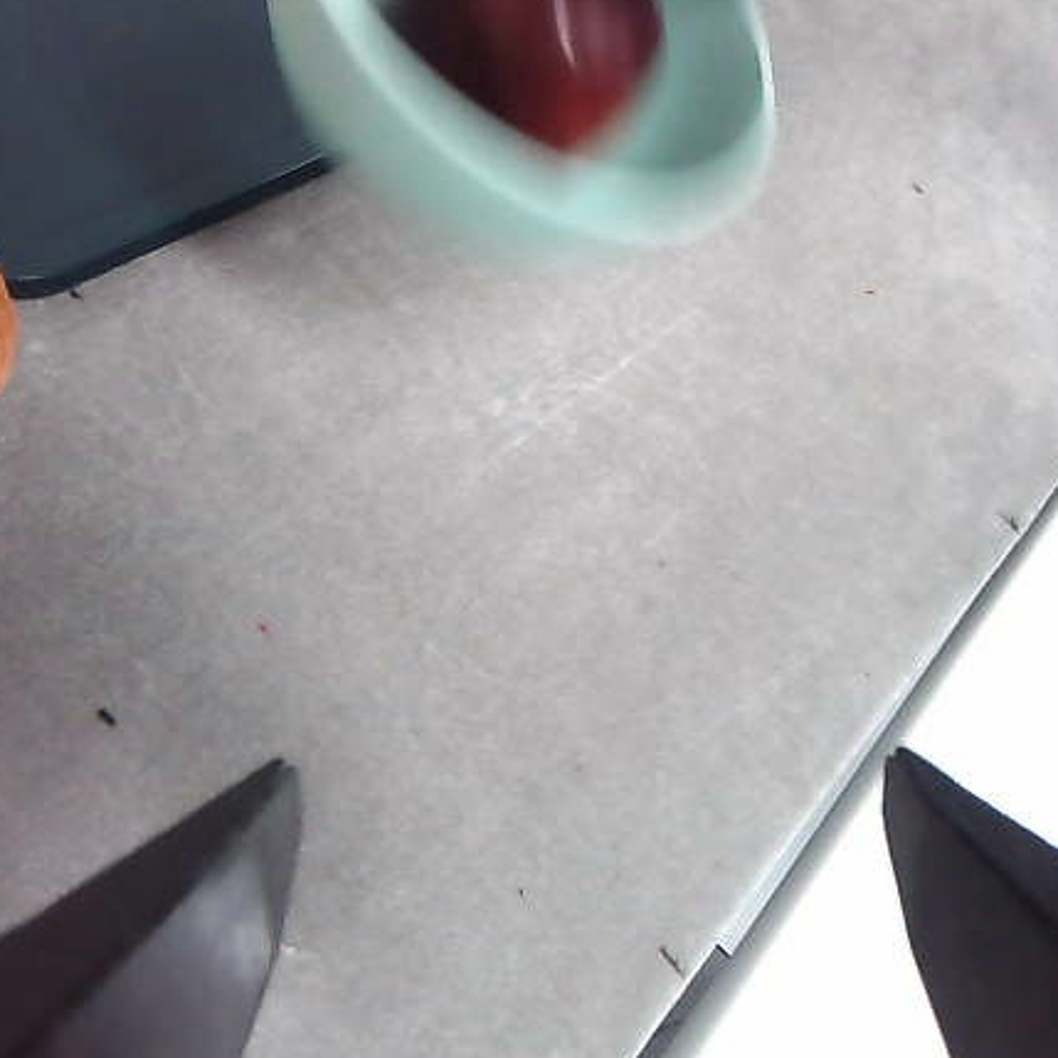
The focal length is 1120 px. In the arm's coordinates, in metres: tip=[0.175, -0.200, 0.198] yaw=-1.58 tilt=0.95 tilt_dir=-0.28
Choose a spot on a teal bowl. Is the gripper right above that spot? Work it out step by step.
Teal bowl: at (487, 176)
Where the gripper would land: (344, 1007)
Error right in the picture ≈ -0.005 m (as if seen from straight overhead; perspective puts the point's pixel right of the landing spot)
Error up in the picture ≈ 0.156 m
Picture right, in the arm's axes = (cos(yaw), sin(yaw)) = (cos(-1.58), sin(-1.58)) = (-0.009, -1.000)
Picture up, in the arm's axes = (-sin(yaw), cos(yaw)) = (1.000, -0.009)
Move = error right · picture right + error up · picture up = -0.005 · (-0.009, -1.000) + 0.156 · (1.000, -0.009) = (0.156, 0.004) m
Goal = tip + move = (0.175, -0.200) + (0.156, 0.004) = (0.331, -0.196) m
Distance to move = √(0.156² + 0.004²) = 0.156 m
Lined up (within 0.02 m)? 0.156 ≥ 0.02, so no
